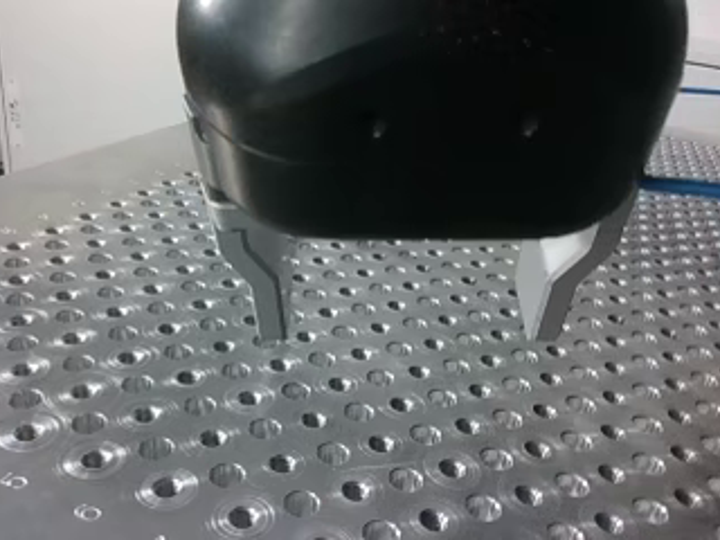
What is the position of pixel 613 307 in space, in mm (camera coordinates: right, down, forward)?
(104, 15, 282)

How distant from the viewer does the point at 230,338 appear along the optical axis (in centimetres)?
22.2

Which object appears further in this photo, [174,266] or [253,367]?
[174,266]

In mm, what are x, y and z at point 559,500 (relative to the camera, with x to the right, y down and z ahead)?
(51, 59, 173)

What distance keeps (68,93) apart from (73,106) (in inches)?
1.11

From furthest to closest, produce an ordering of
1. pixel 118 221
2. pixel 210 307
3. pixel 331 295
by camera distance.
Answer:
pixel 118 221 > pixel 331 295 > pixel 210 307

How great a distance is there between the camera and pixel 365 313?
0.25 meters

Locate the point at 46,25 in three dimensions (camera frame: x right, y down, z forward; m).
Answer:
(-0.645, -0.501, 1.423)

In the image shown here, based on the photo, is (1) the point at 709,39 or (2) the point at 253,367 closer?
(2) the point at 253,367

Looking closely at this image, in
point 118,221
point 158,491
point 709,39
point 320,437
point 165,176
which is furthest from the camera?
point 709,39

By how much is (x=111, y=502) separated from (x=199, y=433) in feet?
0.10

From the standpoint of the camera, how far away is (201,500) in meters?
0.16

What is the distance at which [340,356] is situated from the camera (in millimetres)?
221

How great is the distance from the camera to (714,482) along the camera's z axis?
19.0 centimetres

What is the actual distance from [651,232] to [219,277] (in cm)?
24.4

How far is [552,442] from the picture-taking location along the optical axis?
0.20m

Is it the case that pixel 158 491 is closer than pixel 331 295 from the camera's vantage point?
Yes

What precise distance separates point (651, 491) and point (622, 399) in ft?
0.14

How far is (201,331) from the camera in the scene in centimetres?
22.3

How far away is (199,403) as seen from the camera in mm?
189

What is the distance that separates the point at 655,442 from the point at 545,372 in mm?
41

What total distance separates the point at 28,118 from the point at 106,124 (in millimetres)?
210

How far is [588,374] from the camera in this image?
233 mm
